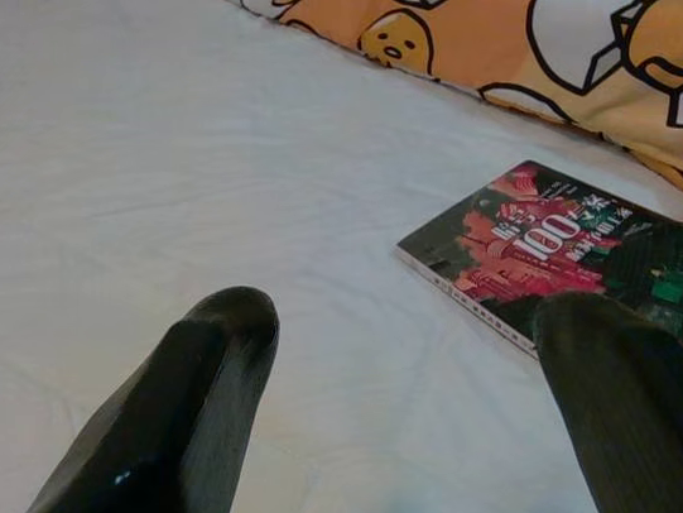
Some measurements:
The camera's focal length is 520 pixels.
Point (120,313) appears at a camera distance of 312 mm.
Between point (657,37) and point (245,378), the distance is 426 mm.
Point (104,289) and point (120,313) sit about 27 mm from each other.
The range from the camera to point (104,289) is 328 mm.
